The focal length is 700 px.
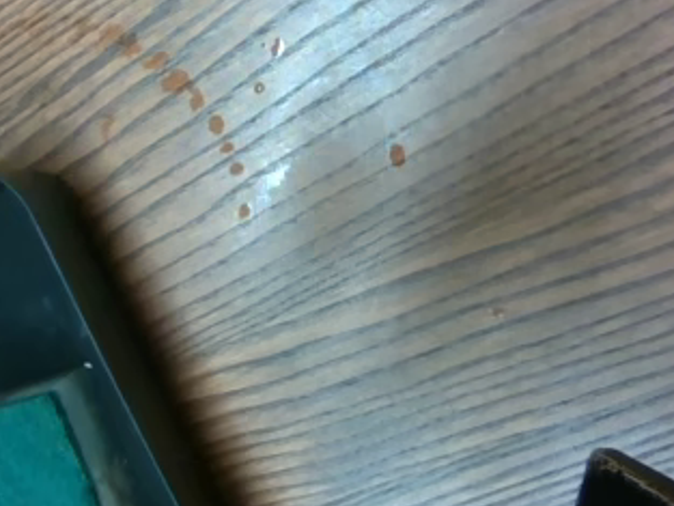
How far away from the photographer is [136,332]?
0.261 metres

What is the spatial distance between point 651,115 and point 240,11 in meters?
0.133

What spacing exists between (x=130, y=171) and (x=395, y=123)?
96mm

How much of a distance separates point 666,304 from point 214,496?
0.571 feet

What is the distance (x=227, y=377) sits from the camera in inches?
10.37

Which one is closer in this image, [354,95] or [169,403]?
[354,95]

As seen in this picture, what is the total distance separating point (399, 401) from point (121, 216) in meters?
0.122

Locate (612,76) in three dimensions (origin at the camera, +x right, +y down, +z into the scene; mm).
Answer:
(83, -54, 223)

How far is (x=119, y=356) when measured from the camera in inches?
9.39

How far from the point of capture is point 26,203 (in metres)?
0.210

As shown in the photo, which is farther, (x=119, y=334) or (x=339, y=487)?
(x=339, y=487)

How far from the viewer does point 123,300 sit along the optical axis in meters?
0.260

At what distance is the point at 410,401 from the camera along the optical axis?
25.7 cm

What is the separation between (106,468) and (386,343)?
4.53 inches

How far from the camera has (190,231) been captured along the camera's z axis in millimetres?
251

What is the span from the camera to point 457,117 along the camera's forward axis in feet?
0.758

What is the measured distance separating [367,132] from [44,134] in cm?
12.0

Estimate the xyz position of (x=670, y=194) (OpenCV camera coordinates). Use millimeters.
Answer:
(101, -18, 230)

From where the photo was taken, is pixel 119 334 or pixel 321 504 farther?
pixel 321 504

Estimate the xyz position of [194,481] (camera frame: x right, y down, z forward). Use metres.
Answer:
(-0.054, 0.086, 0.260)

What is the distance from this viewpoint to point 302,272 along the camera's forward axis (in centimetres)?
25.0
